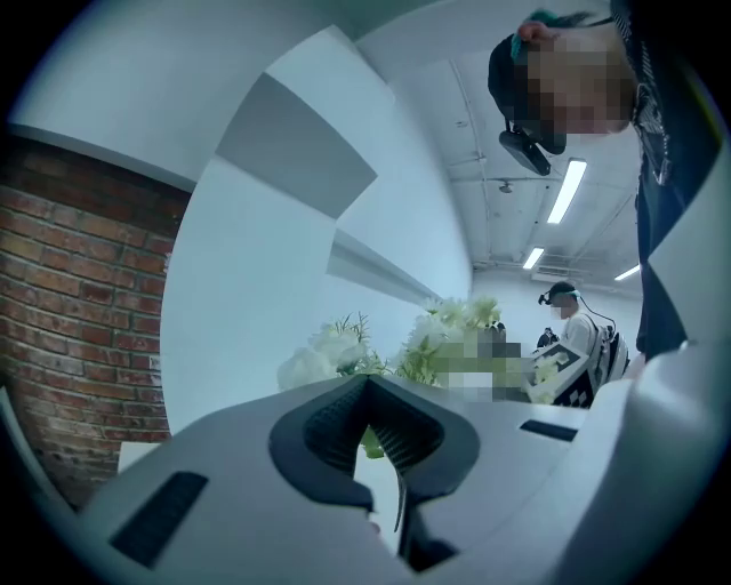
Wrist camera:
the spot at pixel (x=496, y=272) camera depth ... 163 inches
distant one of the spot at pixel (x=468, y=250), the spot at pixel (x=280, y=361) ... the spot at pixel (x=468, y=250)
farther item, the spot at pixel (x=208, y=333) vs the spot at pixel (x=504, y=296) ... the spot at pixel (x=504, y=296)
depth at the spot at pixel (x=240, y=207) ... 13 inches
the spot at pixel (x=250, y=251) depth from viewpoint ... 14 inches
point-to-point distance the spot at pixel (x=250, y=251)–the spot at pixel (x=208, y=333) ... 8 inches
